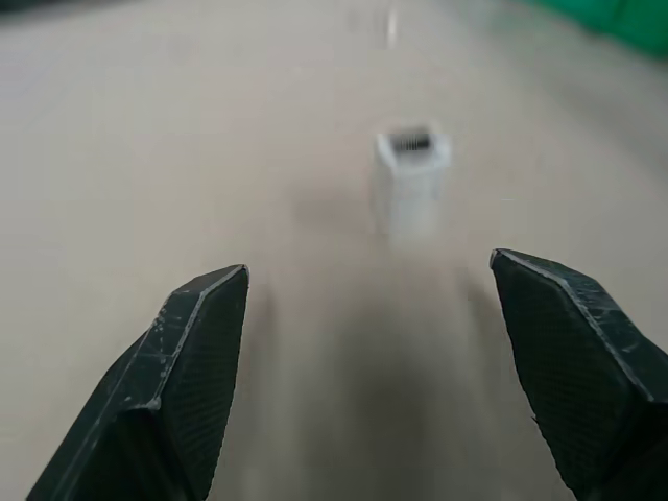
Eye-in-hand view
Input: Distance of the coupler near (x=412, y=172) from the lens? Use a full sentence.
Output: The coupler near (x=412, y=172) has a depth from the camera of 116mm.
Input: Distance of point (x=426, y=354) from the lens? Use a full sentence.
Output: Point (x=426, y=354) has a depth from the camera of 104mm.
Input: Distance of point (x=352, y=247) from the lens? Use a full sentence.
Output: Point (x=352, y=247) has a depth from the camera of 131mm.
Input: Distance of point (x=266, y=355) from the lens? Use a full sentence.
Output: Point (x=266, y=355) has a depth from the camera of 106mm.
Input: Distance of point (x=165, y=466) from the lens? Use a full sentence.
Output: Point (x=165, y=466) has a depth from the camera of 60mm.
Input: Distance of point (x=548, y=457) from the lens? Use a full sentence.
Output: Point (x=548, y=457) has a depth from the camera of 77mm.
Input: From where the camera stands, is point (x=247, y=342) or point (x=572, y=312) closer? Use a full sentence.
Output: Comparing point (x=247, y=342) with point (x=572, y=312), the nearer to the camera is point (x=572, y=312).
